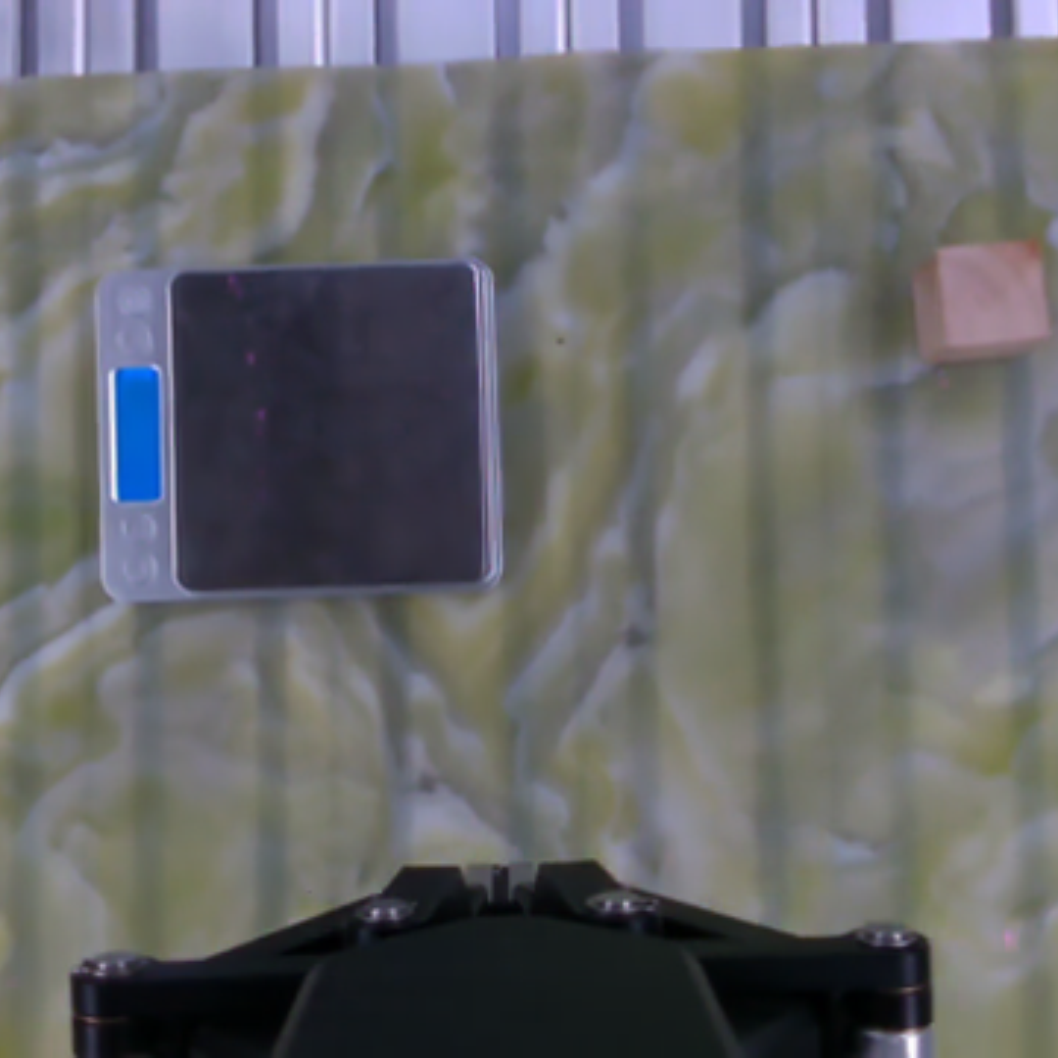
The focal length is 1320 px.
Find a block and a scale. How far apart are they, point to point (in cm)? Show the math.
Block: at (983, 304), depth ≈ 39.8 cm
Scale: at (301, 430), depth ≈ 41.9 cm
Gap across the image ≈ 21.0 cm
Depth gap = 41.9 − 39.8 = 2.1 cm
Straight-line distance = √(gap across the image² + depth gap²) = √(21.0² + 2.1²) = 21.1 cm
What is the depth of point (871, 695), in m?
0.42
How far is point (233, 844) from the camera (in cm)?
43.1
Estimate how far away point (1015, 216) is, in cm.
42.8
